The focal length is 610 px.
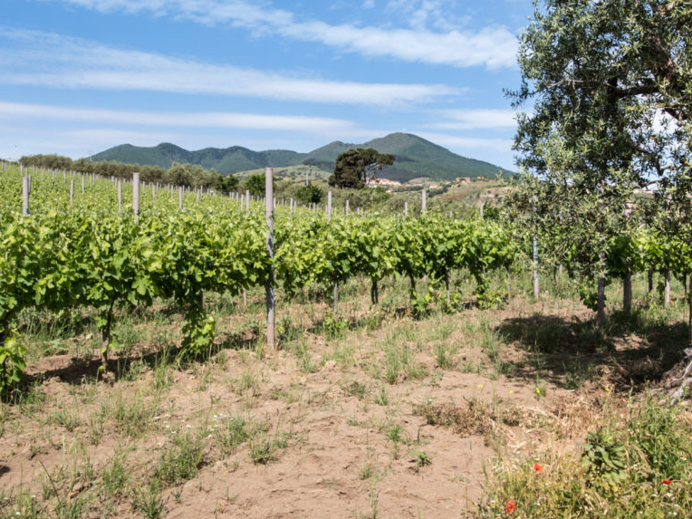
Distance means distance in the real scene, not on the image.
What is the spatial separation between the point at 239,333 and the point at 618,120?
249 inches

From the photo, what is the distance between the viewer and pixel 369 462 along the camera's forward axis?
5186mm

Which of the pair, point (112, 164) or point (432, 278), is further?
point (112, 164)

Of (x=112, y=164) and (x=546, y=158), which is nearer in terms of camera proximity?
(x=546, y=158)

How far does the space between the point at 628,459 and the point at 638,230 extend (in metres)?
2.76

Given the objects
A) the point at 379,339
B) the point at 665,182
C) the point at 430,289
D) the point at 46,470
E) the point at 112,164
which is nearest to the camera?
the point at 46,470

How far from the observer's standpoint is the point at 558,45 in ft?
23.5

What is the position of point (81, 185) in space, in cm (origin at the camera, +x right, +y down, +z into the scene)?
(-1516, -436, 3669)

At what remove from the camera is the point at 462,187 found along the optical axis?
7280cm

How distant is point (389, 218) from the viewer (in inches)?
529

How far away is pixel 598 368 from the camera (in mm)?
8148

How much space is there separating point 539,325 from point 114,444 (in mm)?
7579

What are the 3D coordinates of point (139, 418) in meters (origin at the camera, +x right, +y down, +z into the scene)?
(-1.95, 1.50, 6.12)

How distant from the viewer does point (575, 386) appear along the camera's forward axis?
24.1 ft

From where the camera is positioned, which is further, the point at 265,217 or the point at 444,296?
the point at 444,296

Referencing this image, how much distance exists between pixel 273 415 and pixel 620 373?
177 inches

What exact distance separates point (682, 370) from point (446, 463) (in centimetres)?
305

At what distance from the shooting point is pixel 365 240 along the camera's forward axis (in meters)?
11.1

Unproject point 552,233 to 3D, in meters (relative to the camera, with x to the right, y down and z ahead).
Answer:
(2.46, -0.31, 7.09)

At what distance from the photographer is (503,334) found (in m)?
10.2

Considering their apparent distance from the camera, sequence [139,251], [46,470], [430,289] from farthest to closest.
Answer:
1. [430,289]
2. [139,251]
3. [46,470]

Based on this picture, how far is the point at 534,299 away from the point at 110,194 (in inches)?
1068

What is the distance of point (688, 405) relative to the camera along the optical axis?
587 cm
